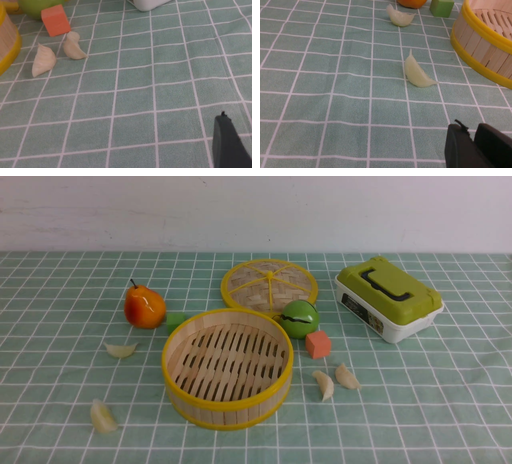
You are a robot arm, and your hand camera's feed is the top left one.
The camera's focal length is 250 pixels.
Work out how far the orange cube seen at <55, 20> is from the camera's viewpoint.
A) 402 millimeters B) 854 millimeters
A
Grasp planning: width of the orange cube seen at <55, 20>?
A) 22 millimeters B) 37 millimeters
B
